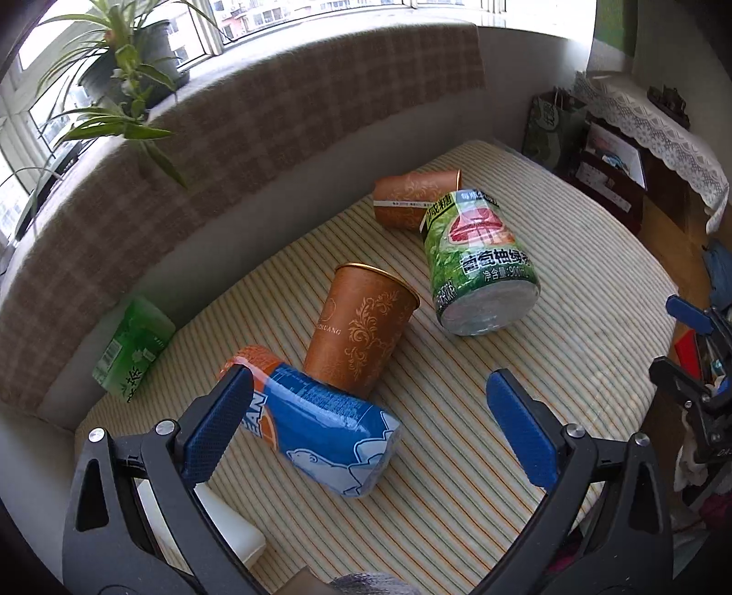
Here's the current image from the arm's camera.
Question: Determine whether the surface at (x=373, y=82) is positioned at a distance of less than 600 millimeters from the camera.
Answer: Yes

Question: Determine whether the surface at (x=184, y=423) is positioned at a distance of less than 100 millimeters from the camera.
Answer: Yes

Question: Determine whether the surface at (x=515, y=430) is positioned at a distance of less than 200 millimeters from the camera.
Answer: Yes

